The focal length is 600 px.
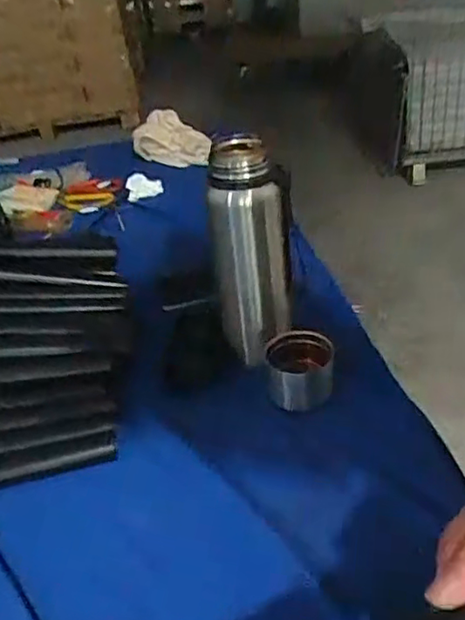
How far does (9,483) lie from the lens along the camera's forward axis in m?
0.503

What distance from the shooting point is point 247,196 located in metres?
0.514

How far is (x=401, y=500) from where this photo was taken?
0.445 m

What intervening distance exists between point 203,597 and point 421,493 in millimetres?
178

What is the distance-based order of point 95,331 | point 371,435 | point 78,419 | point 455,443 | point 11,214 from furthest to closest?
point 455,443 > point 11,214 > point 95,331 > point 78,419 > point 371,435

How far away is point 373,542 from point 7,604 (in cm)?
26.0

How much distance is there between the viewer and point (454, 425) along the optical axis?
1581mm

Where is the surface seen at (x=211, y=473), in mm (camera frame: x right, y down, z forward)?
(-17, 132, 484)

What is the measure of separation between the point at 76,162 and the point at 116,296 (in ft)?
1.964

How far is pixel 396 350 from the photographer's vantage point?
1880 mm

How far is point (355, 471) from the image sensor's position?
0.474 meters

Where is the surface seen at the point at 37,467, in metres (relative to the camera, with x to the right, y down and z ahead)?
(-0.167, 0.135, 0.514)

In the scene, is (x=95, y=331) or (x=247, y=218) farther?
(x=95, y=331)

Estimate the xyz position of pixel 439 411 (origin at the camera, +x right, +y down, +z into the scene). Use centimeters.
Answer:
(55.6, 27.2, 160.0)

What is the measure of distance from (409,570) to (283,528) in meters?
0.092

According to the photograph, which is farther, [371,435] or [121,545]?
[371,435]

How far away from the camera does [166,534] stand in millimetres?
445

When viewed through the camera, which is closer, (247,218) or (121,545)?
(121,545)

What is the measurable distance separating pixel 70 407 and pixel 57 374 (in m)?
0.040

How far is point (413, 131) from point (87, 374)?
99.07 inches

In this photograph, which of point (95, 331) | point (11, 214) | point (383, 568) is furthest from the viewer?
point (11, 214)

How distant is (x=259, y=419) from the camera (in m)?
0.538

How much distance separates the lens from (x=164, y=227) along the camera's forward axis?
3.013 ft
